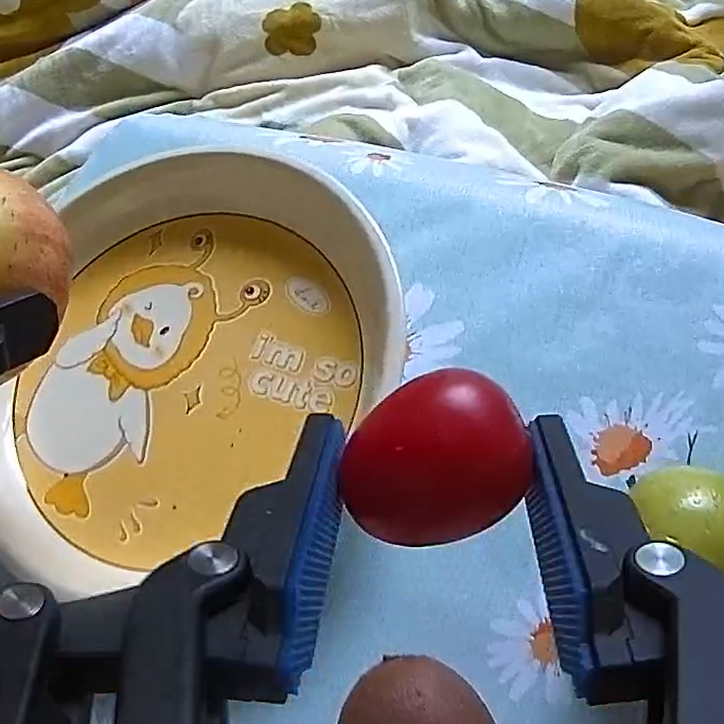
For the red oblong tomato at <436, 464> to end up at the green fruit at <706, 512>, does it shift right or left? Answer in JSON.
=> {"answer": "right"}
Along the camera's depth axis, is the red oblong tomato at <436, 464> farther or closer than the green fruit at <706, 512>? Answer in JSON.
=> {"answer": "closer"}
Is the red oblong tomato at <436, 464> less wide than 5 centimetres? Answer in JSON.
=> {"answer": true}
